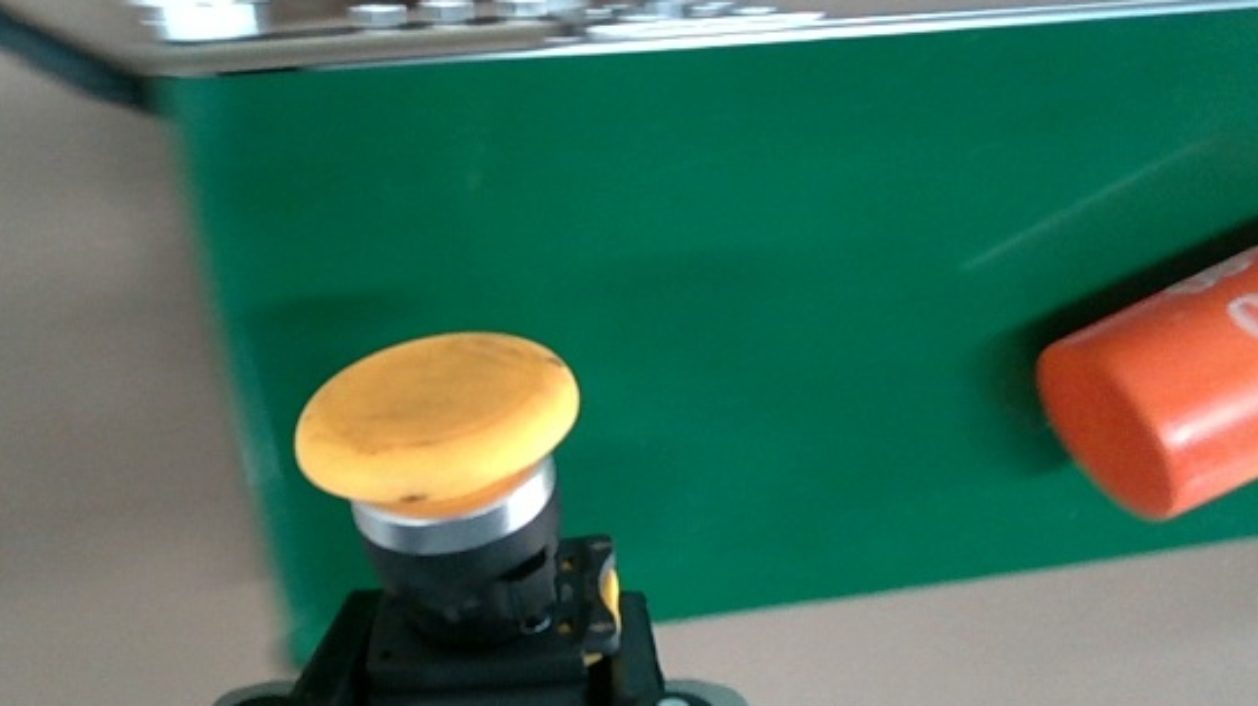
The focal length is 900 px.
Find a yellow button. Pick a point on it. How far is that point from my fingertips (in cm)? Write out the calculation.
Where the fingertips would meet: at (495, 641), depth ≈ 16.4 cm
Yellow button: at (430, 430), depth ≈ 12.1 cm
Ahead = object depth - fingertip depth = 12.1 - 16.4 = -4.3 cm
Right of the fingertips ≈ -0.6 cm
Down from the fingertips ≈ -4.5 cm
Total distance = sqrt(ahead^2 + right^2 + down^2) = sqrt((-4.3)^2 + (-0.6)^2 + (-4.5)^2) = 6.3 cm
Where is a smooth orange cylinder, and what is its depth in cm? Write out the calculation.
Pixel: (1162, 395)
Edge pixels: (1151, 298), (1240, 483)
Span in the image = sqrt((1240 - 1151)^2 + (483 - 298)^2) = 205 px
Physical span ≈ 4.4 cm
Depth = focal length * physical span / span in the image = 900 * 4.4 / 205 = 19.3 cm
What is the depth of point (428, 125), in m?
0.180
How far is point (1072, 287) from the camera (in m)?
0.211
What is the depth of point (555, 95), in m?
0.180
